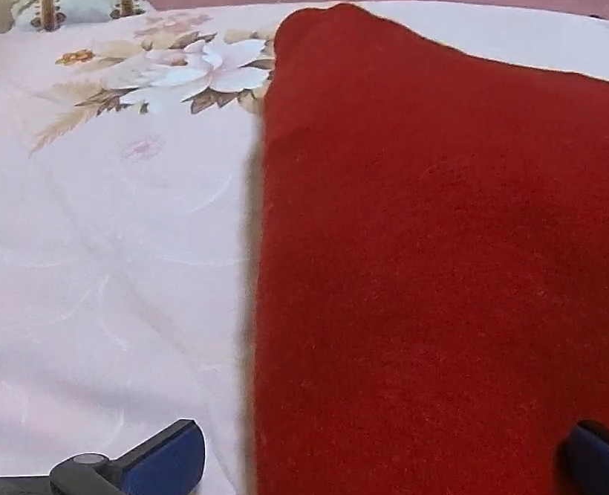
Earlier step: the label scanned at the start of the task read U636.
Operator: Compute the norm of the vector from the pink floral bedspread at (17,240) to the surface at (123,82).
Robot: roughly 0.160m
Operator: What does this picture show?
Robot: A red fabric item lies on a pale sheet with a flower pattern, with parts of a dark gripper at the lower edges.
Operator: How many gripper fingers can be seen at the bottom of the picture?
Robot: There are two gripper fingers in view.
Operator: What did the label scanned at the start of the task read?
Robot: It read U636.
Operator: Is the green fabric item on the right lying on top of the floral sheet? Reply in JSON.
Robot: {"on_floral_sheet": true, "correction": "The fabric item is red, not green."}
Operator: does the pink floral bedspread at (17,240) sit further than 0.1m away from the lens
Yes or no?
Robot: yes
